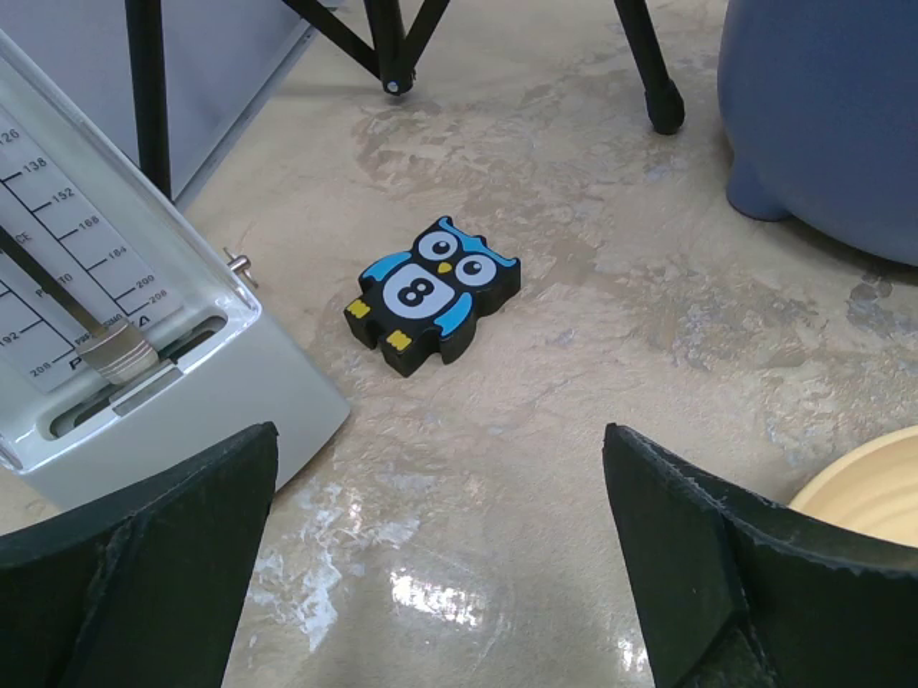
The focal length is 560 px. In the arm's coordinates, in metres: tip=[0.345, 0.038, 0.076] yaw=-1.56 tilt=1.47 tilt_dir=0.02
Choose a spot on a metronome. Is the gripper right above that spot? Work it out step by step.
Metronome: pixel (131, 360)
Spot straight below the gripper: (461, 520)
Gap right in the image ~ -0.085 m
Gap up in the image ~ 0.021 m
Image right, in the arm's axes = (cos(yaw), sin(yaw)) = (cos(-1.56), sin(-1.56)) = (0.011, -1.000)
Image up, in the arm's axes = (-sin(yaw), cos(yaw)) = (1.000, 0.011)
Move = gap right * image right + gap up * image up = -0.085 * (0.011, -1.000) + 0.021 * (1.000, 0.011) = (0.020, 0.085) m
Goal = tip + move = (0.345, 0.038) + (0.020, 0.085) = (0.365, 0.123) m
Length of the move = sqrt(0.020**2 + 0.085**2) = 0.087 m
Lined up (within 0.02 m)? 0.087 >= 0.02, so no
